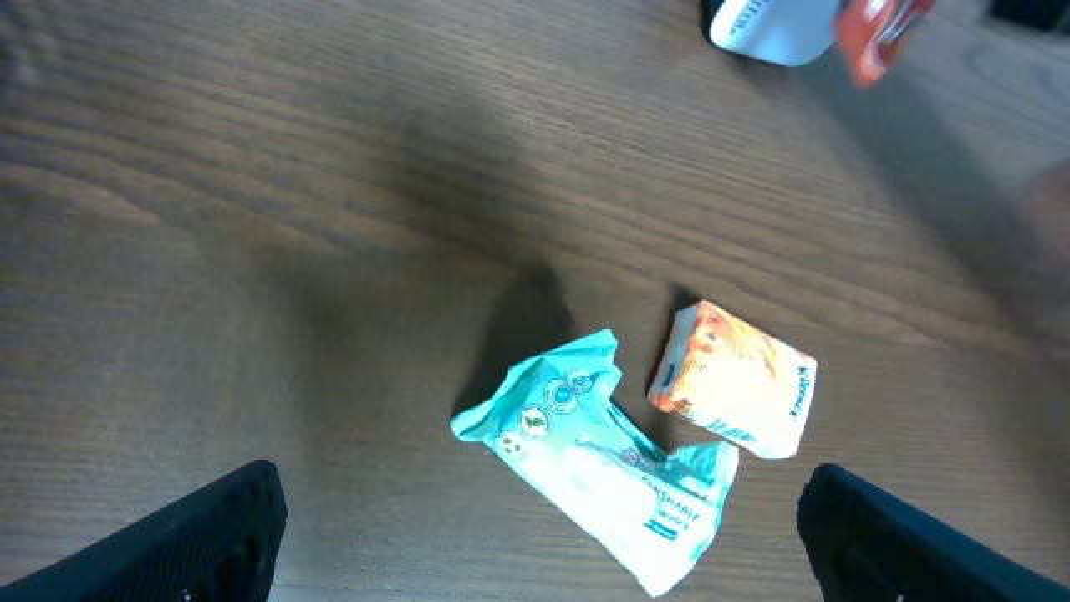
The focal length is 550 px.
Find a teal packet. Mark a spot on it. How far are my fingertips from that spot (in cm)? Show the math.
Where the fingertips would meet: pixel (534, 494), depth: about 9.5 cm
Teal packet: pixel (641, 494), depth: about 21.1 cm
Ahead = object depth - fingertip depth = 21.1 - 9.5 = 11.6 cm
Right of the fingertips: about 4.0 cm
Down from the fingertips: about 4.1 cm
Distance = sqrt(ahead^2 + right^2 + down^2) = sqrt(11.6^2 + 4.0^2 + 4.1^2) = 12.9 cm
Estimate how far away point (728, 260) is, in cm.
31.2
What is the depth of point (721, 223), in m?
0.318
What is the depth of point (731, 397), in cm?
25.0
